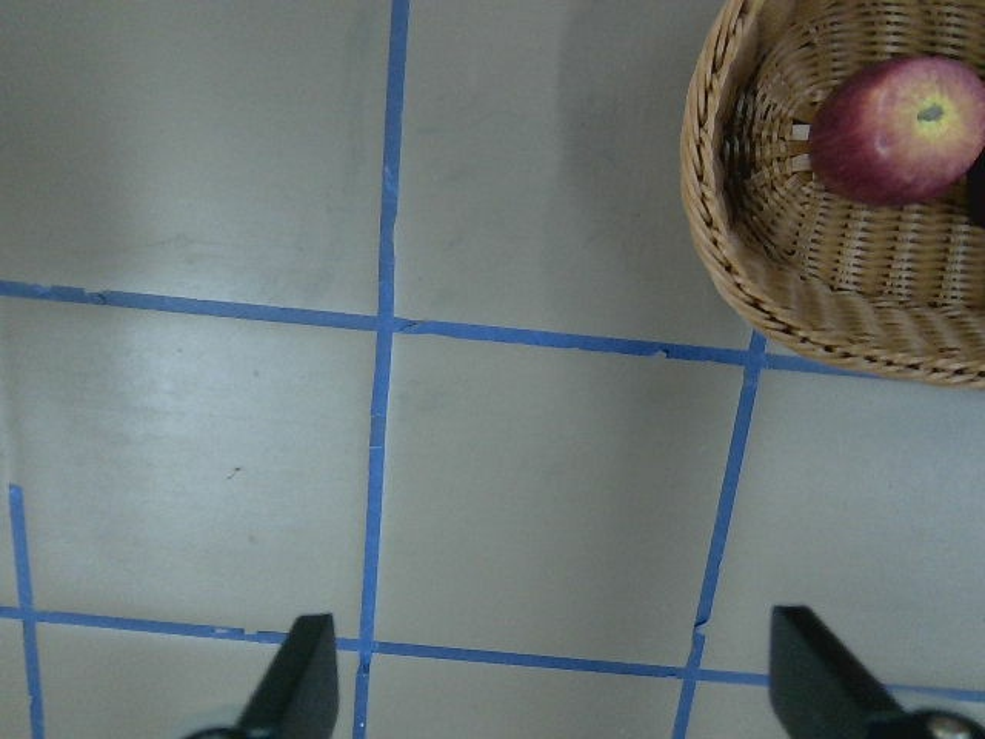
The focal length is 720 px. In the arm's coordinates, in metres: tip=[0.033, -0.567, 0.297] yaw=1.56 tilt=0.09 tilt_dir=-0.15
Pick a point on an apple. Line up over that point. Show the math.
Apple: pixel (898, 134)
Spot straight below the gripper: (520, 366)
Offset right in the picture ~ 0.185 m
Offset up in the picture ~ 0.128 m
Picture right, in the arm's axes = (cos(yaw), sin(yaw)) = (cos(1.56), sin(1.56)) = (0.011, 1.000)
Picture up, in the arm's axes = (-sin(yaw), cos(yaw)) = (-1.000, 0.011)
Move = offset right * picture right + offset up * picture up = 0.185 * (0.011, 1.000) + 0.128 * (-1.000, 0.011) = (-0.126, 0.186) m
Target = tip + move = (0.033, -0.567) + (-0.126, 0.186) = (-0.093, -0.381) m
Length of the move = sqrt((-0.126)**2 + 0.186**2) = 0.225 m
Lined up to begin with (within 0.02 m)? 0.225 >= 0.02, so no
